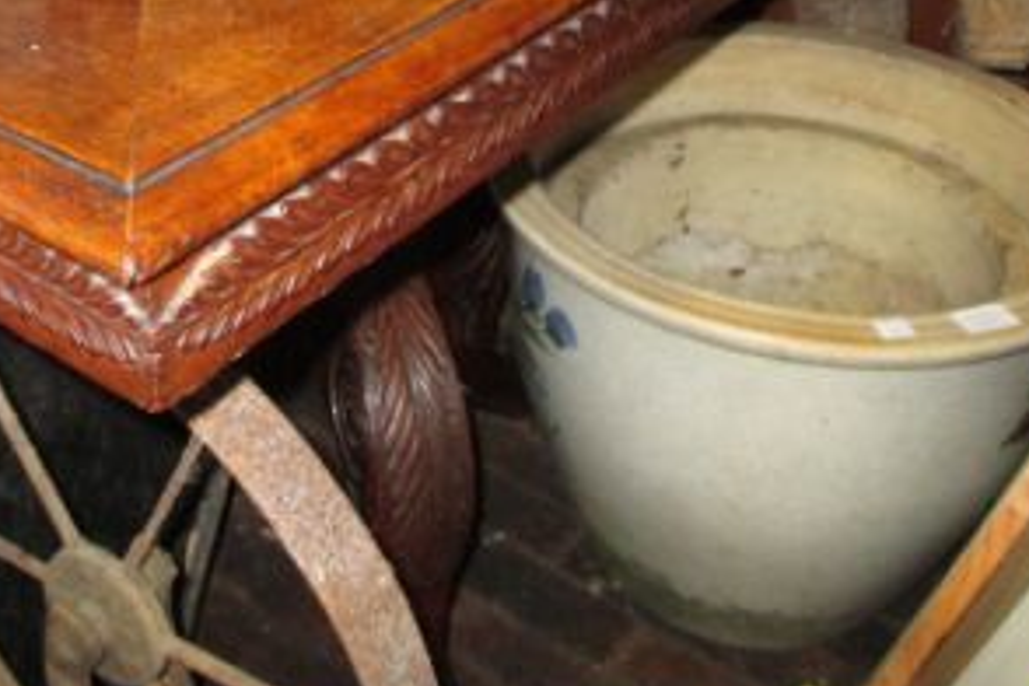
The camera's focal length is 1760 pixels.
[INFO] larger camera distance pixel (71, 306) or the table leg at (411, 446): table leg at (411, 446)
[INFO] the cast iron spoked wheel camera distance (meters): 1.46
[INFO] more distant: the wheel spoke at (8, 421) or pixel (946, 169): pixel (946, 169)
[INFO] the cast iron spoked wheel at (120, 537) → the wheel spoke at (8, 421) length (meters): 0.21
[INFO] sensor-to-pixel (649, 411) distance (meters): 1.42
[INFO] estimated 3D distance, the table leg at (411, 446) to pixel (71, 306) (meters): 0.54
